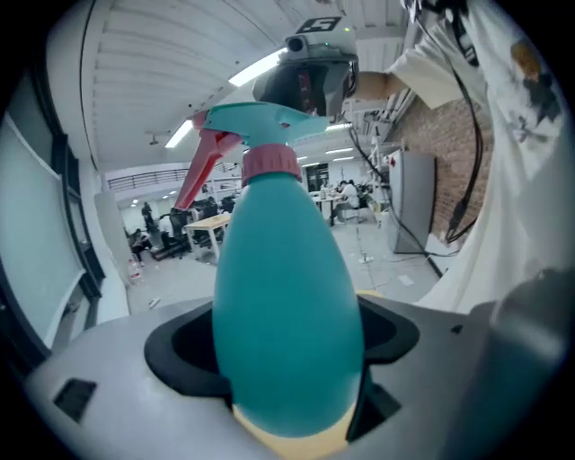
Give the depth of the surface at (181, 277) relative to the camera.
198.2 centimeters
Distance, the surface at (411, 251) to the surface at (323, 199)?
208.1 centimeters
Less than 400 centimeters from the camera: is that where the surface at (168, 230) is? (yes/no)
yes
